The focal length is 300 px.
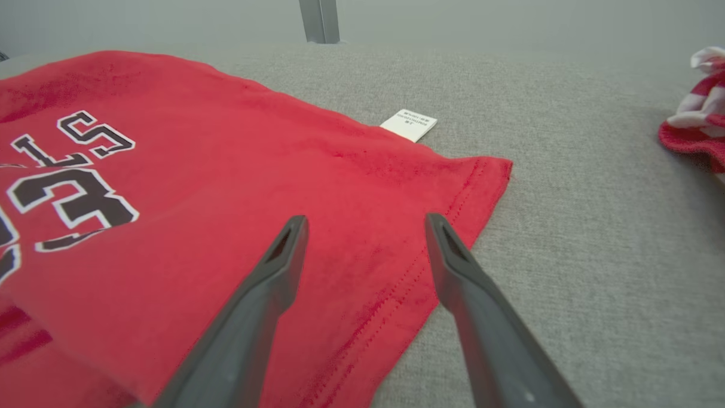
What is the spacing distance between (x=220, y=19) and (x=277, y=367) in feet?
2.346

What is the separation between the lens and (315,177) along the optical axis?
0.532 feet

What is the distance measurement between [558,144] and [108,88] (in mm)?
321

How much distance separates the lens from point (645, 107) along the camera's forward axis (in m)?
0.205

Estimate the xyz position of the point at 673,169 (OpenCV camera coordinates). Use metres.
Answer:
(0.178, -0.019, 0.165)

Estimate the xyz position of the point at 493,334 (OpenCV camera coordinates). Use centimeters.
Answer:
(2.9, 2.9, 6.5)

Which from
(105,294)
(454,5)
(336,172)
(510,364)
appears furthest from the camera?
(454,5)

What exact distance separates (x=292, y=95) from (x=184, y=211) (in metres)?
0.123

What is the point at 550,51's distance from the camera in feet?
1.701

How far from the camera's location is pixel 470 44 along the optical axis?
54.1cm

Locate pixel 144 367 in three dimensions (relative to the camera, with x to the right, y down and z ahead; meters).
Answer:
(-0.077, 0.058, 0.099)

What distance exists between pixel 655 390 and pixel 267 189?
18.2cm

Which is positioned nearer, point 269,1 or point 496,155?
point 496,155

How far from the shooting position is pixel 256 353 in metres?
0.066

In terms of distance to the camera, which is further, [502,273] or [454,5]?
[454,5]

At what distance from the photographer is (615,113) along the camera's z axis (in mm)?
201

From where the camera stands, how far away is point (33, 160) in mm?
175

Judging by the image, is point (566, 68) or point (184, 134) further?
point (566, 68)

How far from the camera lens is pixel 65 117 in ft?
0.660

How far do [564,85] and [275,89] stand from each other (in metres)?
0.226

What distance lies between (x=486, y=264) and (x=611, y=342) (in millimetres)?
52

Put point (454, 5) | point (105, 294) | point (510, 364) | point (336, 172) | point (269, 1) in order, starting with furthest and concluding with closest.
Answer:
point (269, 1)
point (454, 5)
point (336, 172)
point (105, 294)
point (510, 364)

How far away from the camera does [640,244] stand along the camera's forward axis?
0.448 feet
